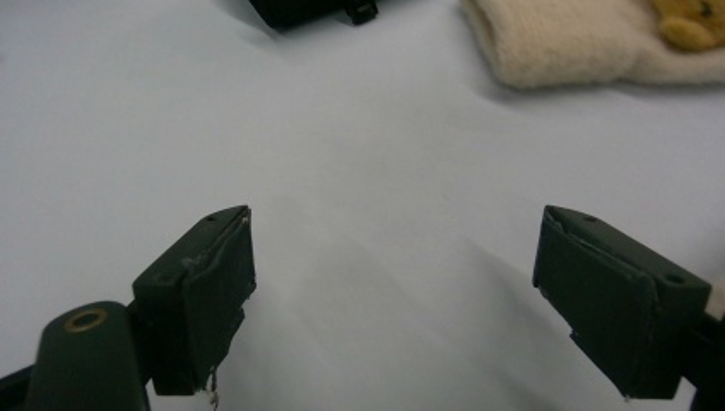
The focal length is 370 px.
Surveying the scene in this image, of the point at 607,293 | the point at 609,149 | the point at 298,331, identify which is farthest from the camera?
the point at 609,149

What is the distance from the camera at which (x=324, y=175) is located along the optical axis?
141 millimetres

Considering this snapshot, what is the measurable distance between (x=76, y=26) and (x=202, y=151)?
0.126 metres

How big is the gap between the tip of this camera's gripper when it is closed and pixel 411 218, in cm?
1.9

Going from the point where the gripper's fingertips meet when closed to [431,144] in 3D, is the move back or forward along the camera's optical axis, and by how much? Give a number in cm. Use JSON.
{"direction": "forward", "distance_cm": 3.3}

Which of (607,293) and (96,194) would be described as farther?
(96,194)

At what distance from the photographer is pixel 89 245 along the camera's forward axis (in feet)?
0.433

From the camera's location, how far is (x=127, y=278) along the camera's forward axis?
0.125m

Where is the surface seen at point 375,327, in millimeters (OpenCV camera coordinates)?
(4, 37, 112)

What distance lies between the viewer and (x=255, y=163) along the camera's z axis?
0.146m

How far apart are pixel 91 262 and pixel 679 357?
16.2 cm

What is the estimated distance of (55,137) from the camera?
15.9cm

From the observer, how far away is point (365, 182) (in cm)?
13.8

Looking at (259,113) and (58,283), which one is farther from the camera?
(259,113)

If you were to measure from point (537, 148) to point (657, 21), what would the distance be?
0.251ft

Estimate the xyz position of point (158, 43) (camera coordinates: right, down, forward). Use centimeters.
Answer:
(-10.3, -8.2, 18.7)

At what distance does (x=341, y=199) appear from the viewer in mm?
135

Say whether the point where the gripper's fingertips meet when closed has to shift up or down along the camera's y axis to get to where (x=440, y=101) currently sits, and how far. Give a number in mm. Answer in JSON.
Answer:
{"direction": "up", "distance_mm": 50}

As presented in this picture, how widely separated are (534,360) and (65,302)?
0.148 m

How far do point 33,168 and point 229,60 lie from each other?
0.094 m

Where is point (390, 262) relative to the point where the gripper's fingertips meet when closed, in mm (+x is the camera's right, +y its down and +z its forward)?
(1, 12, 10)

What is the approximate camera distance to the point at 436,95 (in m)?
0.158

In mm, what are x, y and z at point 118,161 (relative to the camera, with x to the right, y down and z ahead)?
(-99, -18, 150)

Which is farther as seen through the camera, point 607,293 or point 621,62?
point 621,62

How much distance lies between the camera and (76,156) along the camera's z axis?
15.3cm

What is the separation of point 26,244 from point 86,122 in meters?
0.058

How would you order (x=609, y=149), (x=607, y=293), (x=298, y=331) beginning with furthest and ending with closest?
(x=609, y=149)
(x=298, y=331)
(x=607, y=293)
